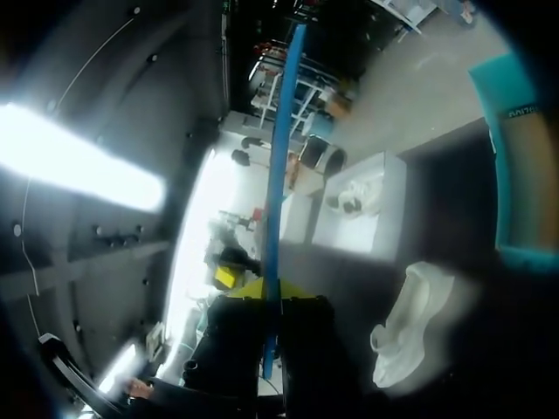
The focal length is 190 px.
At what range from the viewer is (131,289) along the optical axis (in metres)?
3.209

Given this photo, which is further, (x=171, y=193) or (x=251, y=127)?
(x=251, y=127)

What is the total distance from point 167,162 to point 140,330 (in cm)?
464.7

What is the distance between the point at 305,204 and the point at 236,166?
3.797 m

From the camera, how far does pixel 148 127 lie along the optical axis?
2.524m

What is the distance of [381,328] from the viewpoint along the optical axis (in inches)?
9.09

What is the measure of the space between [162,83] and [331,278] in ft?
12.155

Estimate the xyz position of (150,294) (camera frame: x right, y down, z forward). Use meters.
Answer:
(-3.611, 2.467, 4.120)

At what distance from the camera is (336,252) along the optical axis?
0.714m

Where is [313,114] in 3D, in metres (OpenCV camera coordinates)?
(0.800, -1.946, 3.333)

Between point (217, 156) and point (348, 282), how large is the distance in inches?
184.18

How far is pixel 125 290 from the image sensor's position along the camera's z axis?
2.941 metres

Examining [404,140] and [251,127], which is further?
[251,127]

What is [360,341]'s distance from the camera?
1.261 feet

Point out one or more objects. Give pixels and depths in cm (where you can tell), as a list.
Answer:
- thin blue strip [281,157]
- white shoebox [362,218]: 60.7 cm
- open teal shoebox [514,175]

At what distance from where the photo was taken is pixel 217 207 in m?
4.476

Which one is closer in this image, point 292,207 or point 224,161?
point 292,207

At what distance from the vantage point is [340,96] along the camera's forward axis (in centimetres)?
261.2
